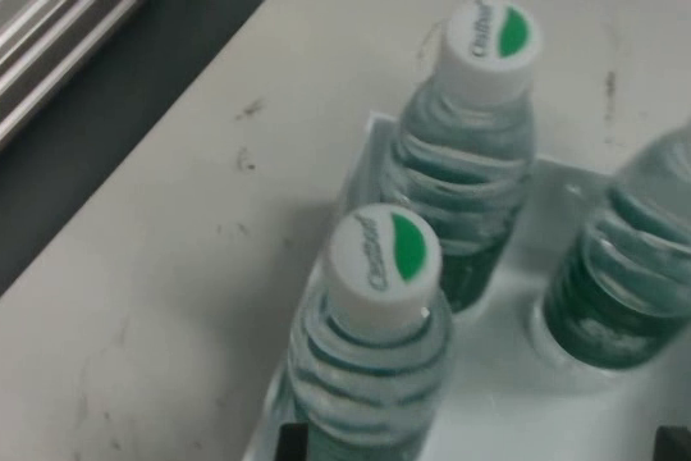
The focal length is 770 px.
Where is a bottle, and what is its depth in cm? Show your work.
Pixel: (458, 159)
Edge pixels: (399, 119), (528, 178)
Apparent size = √((528 − 399)² + (178 − 119)²) = 142 px
Physical size ≈ 5.3 cm
Depth = focal length × physical size / apparent size = 770 × 5.3 / 142 = 28.7 cm
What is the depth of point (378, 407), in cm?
26.8
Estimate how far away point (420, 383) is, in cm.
26.5
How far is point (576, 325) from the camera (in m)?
0.343
